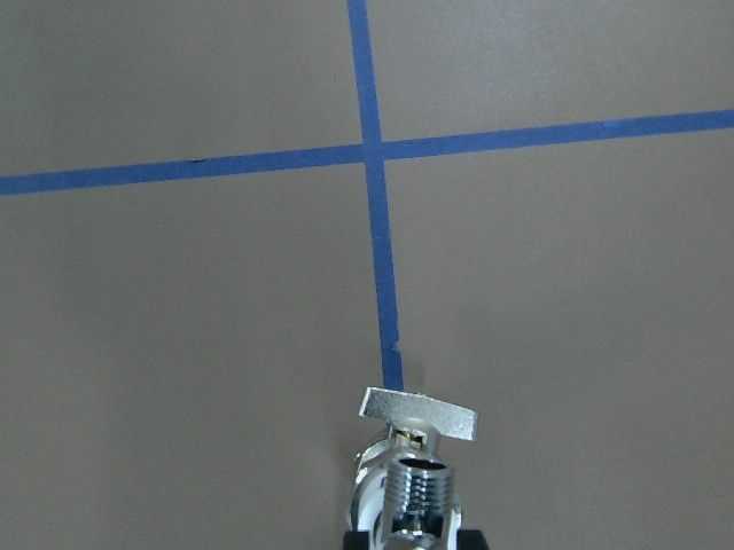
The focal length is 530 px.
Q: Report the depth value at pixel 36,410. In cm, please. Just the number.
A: 27.2
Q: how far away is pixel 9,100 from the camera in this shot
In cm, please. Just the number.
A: 28.8
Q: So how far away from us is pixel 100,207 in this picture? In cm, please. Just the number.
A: 28.1
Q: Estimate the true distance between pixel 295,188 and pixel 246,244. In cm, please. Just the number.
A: 3.9
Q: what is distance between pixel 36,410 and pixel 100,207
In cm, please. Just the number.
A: 11.0
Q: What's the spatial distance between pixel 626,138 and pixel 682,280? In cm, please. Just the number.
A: 7.9
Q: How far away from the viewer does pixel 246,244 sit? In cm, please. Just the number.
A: 27.8
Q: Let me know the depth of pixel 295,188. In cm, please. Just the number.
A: 28.0
